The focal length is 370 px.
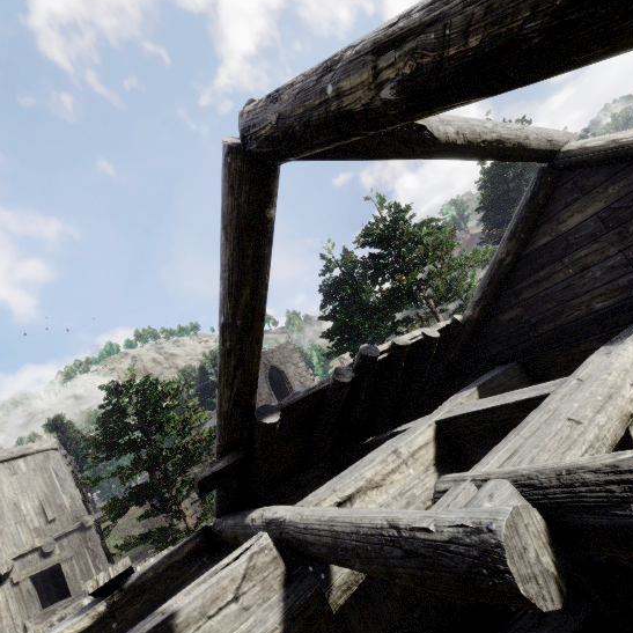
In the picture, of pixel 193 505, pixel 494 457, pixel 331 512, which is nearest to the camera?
pixel 494 457

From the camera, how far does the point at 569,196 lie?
5.32m

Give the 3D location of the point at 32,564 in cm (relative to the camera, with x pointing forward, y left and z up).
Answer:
(1005, 788, -688)

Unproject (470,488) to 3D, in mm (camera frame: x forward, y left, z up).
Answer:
(2169, -907, -1019)

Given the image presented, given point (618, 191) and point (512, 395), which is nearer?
point (512, 395)

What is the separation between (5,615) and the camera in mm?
9283

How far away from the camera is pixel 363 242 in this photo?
14.0 metres

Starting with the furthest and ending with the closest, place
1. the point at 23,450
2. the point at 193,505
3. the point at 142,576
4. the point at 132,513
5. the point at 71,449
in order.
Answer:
the point at 71,449 > the point at 132,513 > the point at 193,505 > the point at 23,450 > the point at 142,576

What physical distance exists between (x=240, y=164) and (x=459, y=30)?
1.79 meters

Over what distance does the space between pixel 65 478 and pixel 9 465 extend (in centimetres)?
155

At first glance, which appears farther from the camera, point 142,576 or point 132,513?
point 132,513

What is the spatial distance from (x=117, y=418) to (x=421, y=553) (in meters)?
16.2

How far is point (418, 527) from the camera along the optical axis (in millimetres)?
1982

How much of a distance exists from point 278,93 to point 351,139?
548mm

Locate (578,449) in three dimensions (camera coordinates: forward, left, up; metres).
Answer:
(2.26, -1.60, -0.82)

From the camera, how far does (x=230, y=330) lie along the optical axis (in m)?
3.55

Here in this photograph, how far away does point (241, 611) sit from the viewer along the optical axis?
9.33 feet

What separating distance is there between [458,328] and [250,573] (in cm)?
527

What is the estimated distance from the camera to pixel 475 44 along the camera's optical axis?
4.53 feet

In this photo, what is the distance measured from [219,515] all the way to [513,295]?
224 inches

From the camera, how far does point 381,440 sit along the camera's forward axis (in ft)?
17.8

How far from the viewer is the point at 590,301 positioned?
5316 mm

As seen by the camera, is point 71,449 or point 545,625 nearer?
point 545,625
